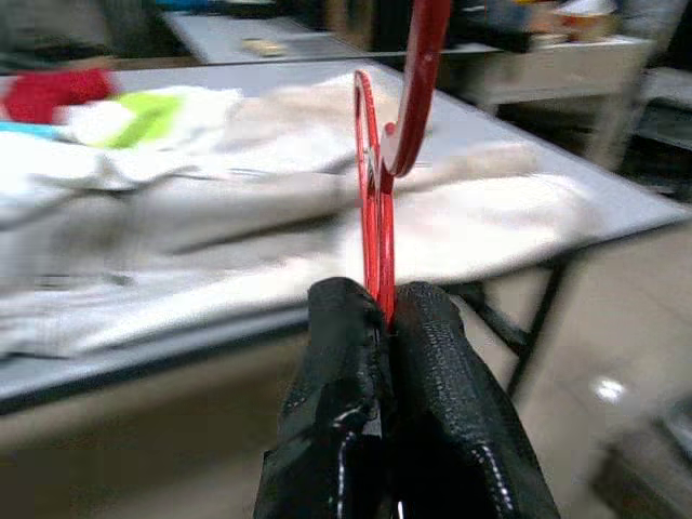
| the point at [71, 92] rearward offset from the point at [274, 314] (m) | 0.279 |
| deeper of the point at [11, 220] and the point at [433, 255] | point at [433, 255] |
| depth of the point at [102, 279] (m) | 0.272 |
